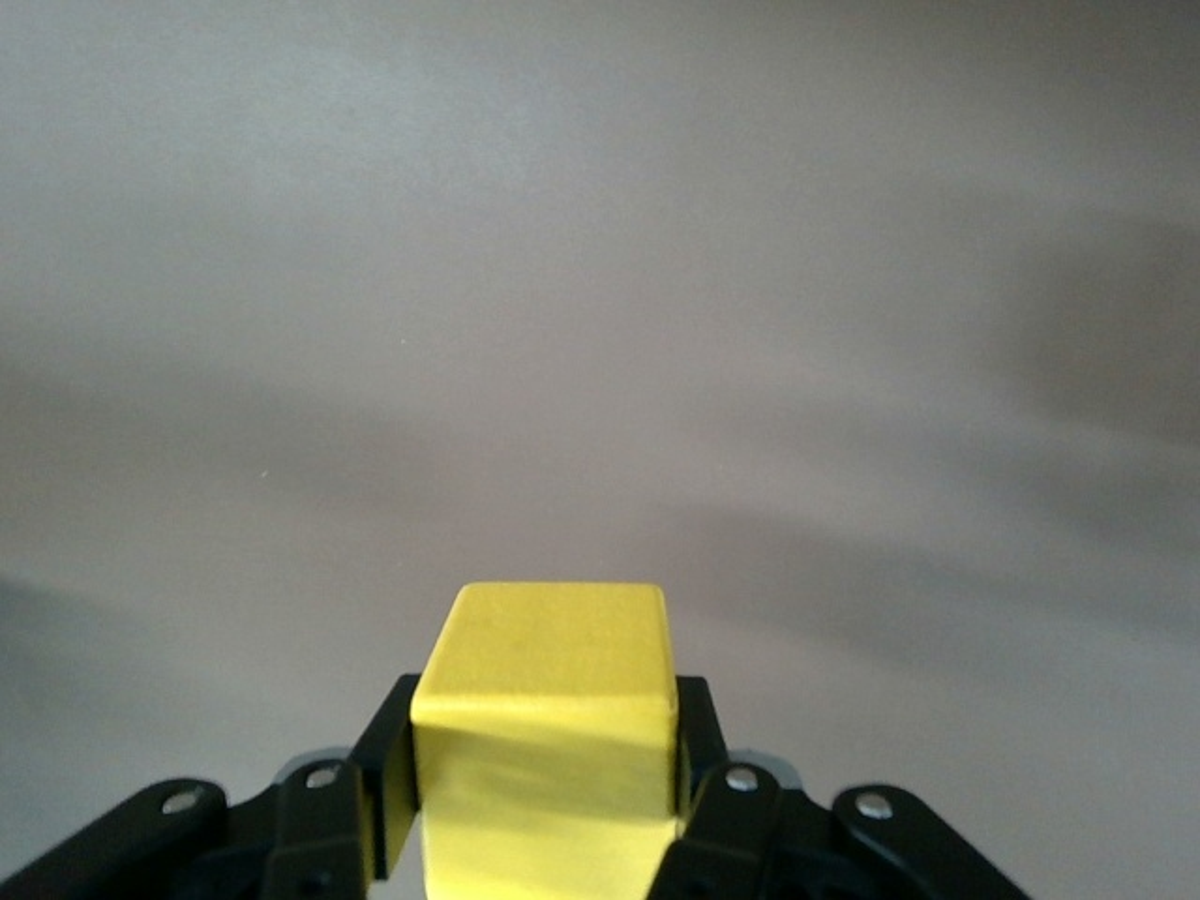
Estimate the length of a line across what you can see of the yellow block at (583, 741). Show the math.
True span ≈ 4.7 cm
Edge pixels: (415, 741), (674, 741)
Span in pixels = 674 - 415 = 259 px
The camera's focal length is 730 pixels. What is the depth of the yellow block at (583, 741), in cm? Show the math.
Depth = focal length × true span / span in pixels = 730 × 4.7 / 259 = 13.2 cm
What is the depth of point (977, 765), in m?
0.417
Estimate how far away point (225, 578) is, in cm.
42.5
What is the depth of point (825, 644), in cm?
40.5
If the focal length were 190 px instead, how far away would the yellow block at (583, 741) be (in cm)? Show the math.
Depth = focal length × true span / span in pixels = 190 × 4.7 / 259 = 3.4 cm
